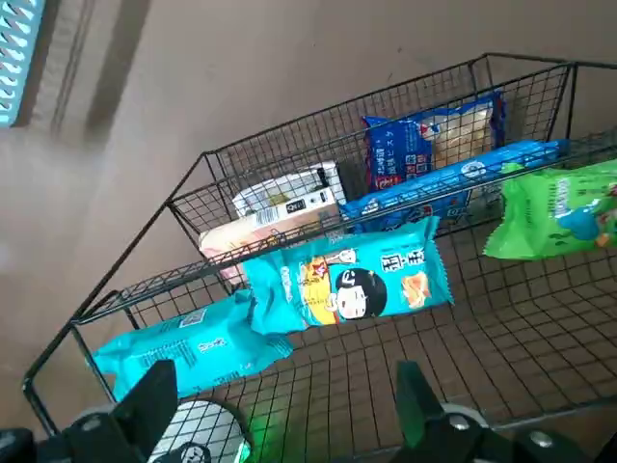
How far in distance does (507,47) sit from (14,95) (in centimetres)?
71.9

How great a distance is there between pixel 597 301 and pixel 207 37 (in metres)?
0.73

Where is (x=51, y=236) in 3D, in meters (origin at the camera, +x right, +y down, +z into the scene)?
(-0.437, 0.006, 0.627)

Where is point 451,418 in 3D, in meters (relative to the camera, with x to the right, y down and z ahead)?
(0.037, 0.048, 0.096)

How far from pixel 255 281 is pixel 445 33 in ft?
1.57

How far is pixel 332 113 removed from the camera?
0.55 m

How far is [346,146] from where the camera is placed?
1.832 feet

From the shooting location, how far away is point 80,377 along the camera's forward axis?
0.69 m

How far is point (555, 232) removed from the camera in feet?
0.64

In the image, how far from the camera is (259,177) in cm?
57.9

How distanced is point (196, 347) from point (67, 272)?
1.780ft

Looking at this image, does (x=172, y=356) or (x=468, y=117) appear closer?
(x=172, y=356)

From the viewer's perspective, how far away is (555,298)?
1.946 feet

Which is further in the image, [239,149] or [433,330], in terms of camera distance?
[433,330]

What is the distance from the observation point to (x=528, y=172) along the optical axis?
0.18 m

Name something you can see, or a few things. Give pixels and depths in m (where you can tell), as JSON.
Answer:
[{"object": "teal chips bag", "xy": [348, 280], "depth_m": 0.215}, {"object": "wire rack", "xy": [539, 328]}]

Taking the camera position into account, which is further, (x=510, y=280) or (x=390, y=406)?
(x=390, y=406)

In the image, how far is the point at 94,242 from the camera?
2.050ft
